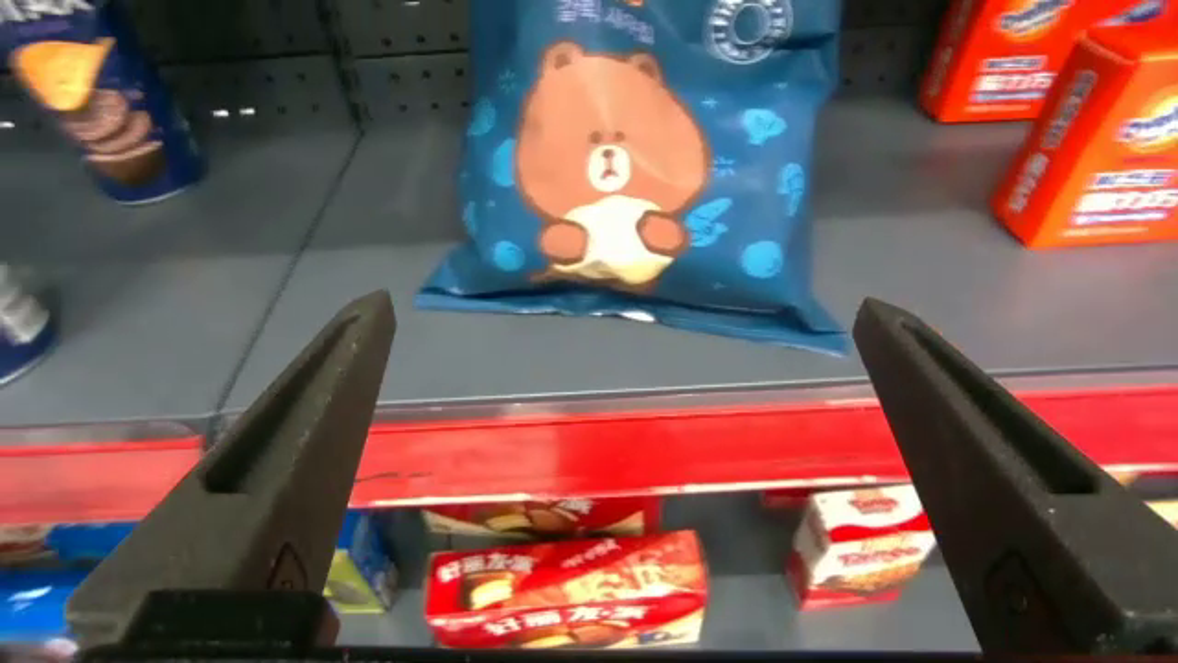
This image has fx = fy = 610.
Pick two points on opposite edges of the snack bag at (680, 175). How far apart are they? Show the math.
Physical span ≈ 14.5 cm
Edge pixels: (459, 175), (808, 175)
Apparent span = 808 − 459 = 349 px
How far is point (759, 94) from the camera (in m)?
0.243
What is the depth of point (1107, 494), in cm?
7.6
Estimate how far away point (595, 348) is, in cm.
26.4
